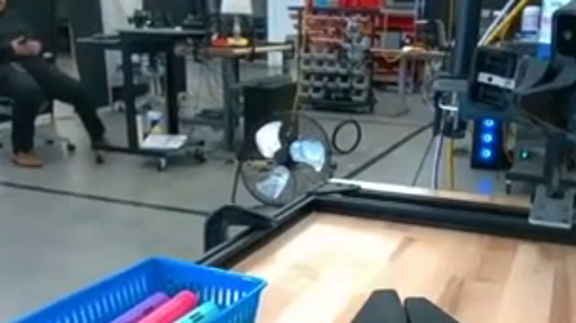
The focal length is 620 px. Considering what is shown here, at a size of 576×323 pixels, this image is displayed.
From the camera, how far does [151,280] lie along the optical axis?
17.66 inches

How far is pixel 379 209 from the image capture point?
621 millimetres

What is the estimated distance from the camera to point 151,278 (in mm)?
449

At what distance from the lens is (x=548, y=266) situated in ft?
1.628

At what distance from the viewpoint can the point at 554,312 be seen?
42.7cm

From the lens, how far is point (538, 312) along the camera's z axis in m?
0.428

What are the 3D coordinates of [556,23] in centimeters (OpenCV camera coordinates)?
(22.4, -11.5, 50.4)

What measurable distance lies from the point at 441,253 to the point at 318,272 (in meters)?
0.114

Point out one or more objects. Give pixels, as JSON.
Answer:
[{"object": "person", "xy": [2, 48]}]

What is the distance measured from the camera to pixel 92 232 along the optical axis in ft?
7.709

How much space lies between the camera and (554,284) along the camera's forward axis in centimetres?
46.7

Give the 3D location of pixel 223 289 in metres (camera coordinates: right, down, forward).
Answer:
(-0.043, 0.088, 0.419)

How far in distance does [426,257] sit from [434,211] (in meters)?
0.088
